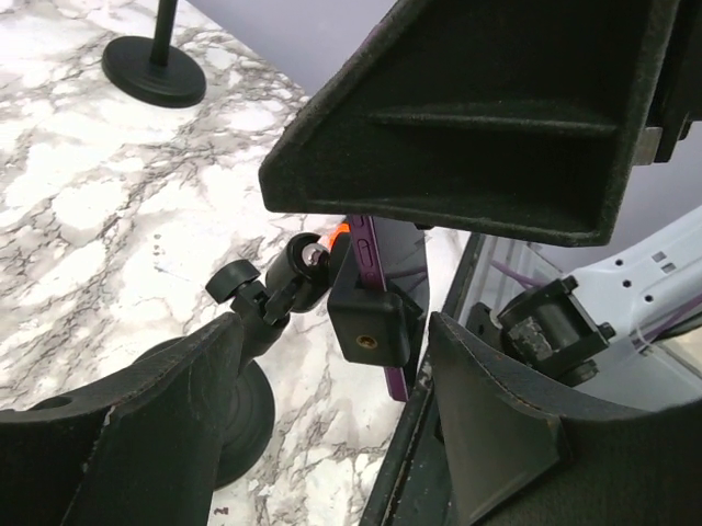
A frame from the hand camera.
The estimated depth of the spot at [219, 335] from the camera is 123 millimetres.
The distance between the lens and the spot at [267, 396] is 331 millimetres.
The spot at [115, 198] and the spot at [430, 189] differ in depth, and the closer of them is the spot at [430, 189].
